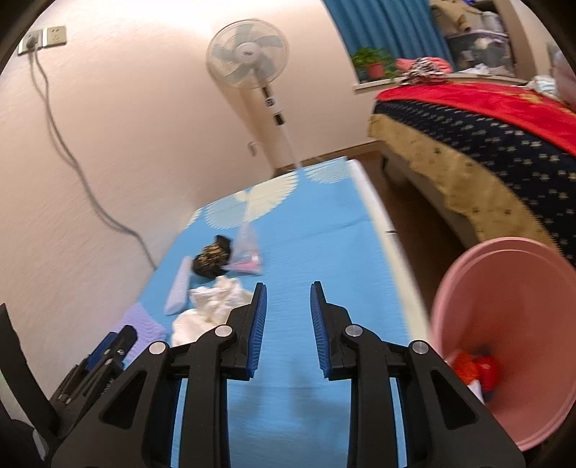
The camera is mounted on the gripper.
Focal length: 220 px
Give me the range from the camera to the white paper at (212, 302). Answer in centimetres. Digits only.
24.3
Tell me which of the spot at pixel (273, 349) and the spot at pixel (337, 277) is more distant from the lens.
spot at pixel (337, 277)
Find the depth of the spot at pixel (332, 360). Answer in centimetres. Digits only.
6.7
